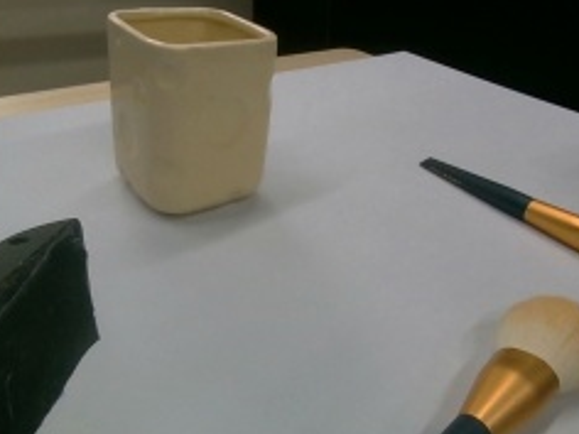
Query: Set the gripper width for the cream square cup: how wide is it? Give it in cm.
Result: 9.2 cm.
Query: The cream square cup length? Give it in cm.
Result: 13.5 cm.
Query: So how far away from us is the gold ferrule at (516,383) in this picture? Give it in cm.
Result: 21.7 cm.
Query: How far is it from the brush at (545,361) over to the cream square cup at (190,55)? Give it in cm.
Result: 22.1 cm.
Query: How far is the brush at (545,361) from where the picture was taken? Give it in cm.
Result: 22.5 cm.
